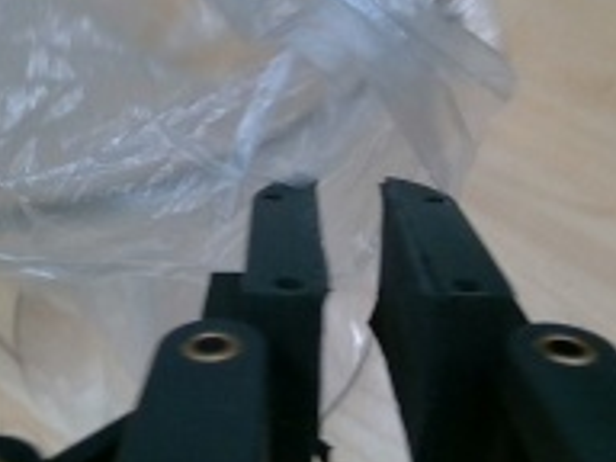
Operator: Find the depth of the point at (110,332). In inches, please.
Robot: 10.3 inches
Operator: Taking depth into account, what's the distance between the point at (20,325) and the point at (203,360)? In inches, please.
Robot: 9.0 inches
Operator: Report the depth value at the point at (213,447). In inches, please.
Robot: 2.1 inches
Operator: Let me know whether the point at (36,335) is farther from the camera than 7 inches.
Robot: Yes
Operator: The point at (380,367) closer than the point at (421,402)?
Robot: No
